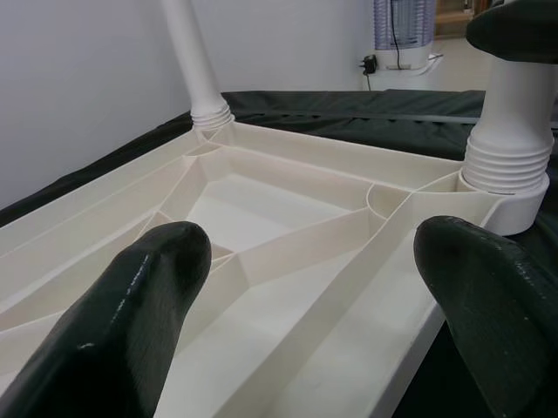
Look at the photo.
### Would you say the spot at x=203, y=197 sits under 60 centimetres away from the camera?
yes

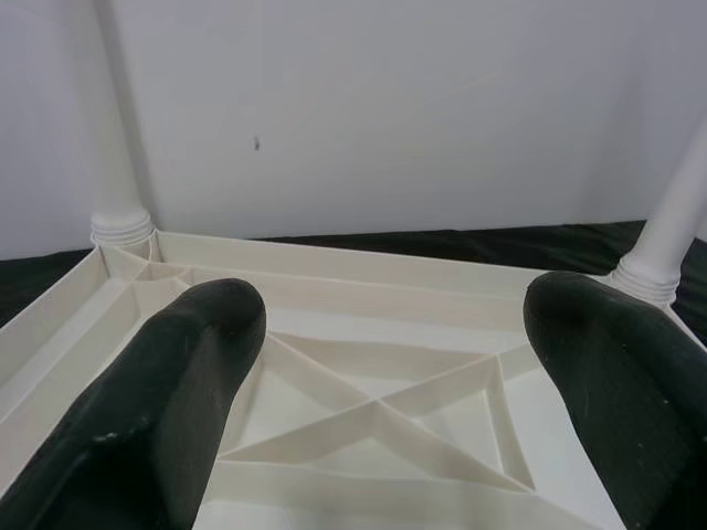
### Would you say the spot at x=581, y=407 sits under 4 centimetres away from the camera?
no

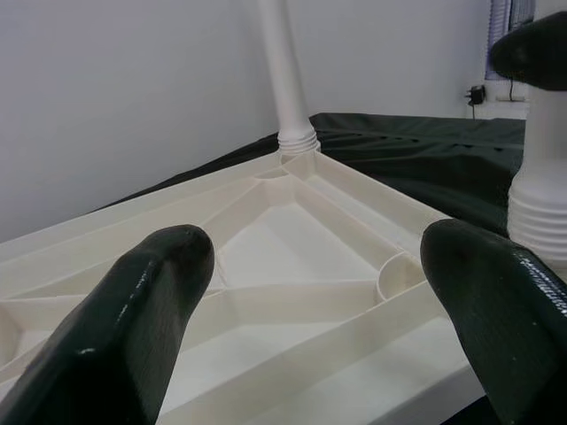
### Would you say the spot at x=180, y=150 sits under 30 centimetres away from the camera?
no

